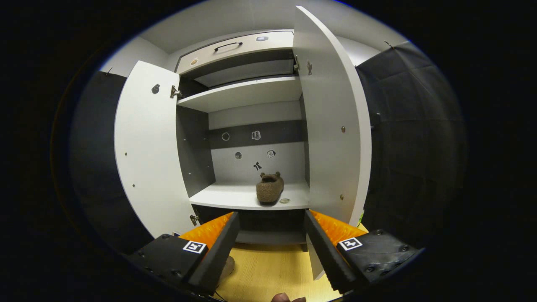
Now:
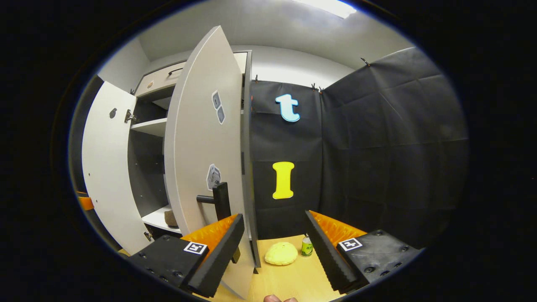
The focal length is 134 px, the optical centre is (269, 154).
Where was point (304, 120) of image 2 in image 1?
hidden
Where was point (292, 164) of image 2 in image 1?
hidden
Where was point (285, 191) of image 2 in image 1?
hidden
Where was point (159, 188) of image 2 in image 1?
[207, 164]
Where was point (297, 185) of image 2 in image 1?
hidden
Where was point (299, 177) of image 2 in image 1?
hidden
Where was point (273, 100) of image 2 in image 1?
hidden
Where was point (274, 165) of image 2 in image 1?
hidden
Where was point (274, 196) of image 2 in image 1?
hidden
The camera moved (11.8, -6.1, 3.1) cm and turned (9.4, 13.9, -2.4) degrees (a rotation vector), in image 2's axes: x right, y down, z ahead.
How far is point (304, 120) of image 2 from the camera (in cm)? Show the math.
In image 1: hidden, so can't triangulate
Depth by eye ≈ 105.3 cm
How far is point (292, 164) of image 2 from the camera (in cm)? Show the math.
In image 1: hidden, so can't triangulate
Depth by eye ≈ 100.7 cm
